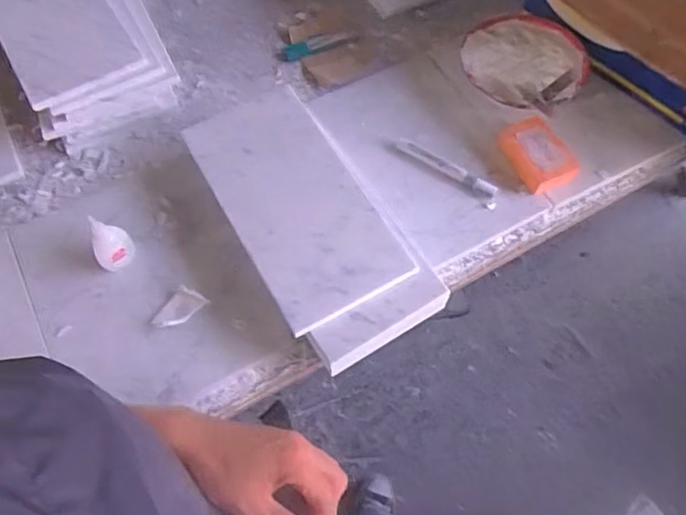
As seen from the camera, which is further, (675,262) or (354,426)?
(675,262)

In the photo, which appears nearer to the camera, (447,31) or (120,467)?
(120,467)

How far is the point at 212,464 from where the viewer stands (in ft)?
1.248

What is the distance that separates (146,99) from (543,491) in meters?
1.122

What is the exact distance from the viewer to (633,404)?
4.555ft

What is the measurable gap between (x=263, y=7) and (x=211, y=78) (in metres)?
0.167

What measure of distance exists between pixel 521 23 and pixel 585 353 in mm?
947

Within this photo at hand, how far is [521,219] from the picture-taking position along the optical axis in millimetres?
718

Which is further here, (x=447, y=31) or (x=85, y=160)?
(x=447, y=31)

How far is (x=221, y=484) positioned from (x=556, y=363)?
49.26 inches

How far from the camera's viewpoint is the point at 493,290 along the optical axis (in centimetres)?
156.1

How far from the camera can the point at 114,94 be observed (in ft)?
2.541

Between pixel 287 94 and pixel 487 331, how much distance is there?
38.18 inches

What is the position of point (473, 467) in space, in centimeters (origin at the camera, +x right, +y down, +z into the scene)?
(29.9, 48.1, 131.0)

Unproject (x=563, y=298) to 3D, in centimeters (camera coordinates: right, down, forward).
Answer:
(59.4, 11.2, 154.6)

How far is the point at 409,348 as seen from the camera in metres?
1.467

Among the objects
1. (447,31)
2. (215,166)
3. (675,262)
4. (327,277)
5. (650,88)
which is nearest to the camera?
(327,277)

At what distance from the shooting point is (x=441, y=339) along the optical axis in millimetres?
1482

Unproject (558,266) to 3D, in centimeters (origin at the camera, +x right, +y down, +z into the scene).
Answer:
(59.6, 2.4, 158.6)

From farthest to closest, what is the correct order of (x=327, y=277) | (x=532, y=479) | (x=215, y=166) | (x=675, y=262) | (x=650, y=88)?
(x=675, y=262) → (x=532, y=479) → (x=650, y=88) → (x=215, y=166) → (x=327, y=277)

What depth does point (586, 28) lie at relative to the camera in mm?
783

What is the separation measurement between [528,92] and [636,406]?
3.226ft

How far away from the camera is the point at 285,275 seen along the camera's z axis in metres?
0.618
